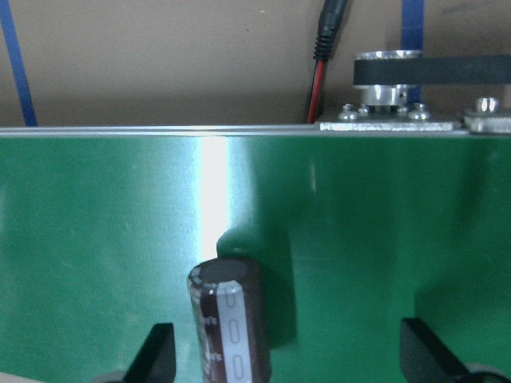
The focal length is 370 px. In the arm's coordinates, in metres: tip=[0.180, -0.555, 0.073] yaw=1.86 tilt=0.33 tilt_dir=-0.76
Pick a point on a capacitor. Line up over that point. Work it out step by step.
Capacitor: pixel (224, 285)
Going straight down, the gripper lands at: (288, 318)
Gap right in the image: about -0.019 m
Gap up in the image: about 0.027 m
Image right, in the arm's axes = (cos(yaw), sin(yaw)) = (cos(1.86), sin(1.86)) = (-0.285, 0.958)
Image up, in the arm's axes = (-sin(yaw), cos(yaw)) = (-0.958, -0.285)
Move = gap right * image right + gap up * image up = -0.019 * (-0.285, 0.958) + 0.027 * (-0.958, -0.285) = (-0.020, -0.026) m
New position = tip + move = (0.180, -0.555) + (-0.020, -0.026) = (0.160, -0.581) m
Distance to move = sqrt((-0.020)^2 + (-0.026)^2) = 0.033 m
Lined up before moving (within 0.02 m)? 0.033 >= 0.02, so no
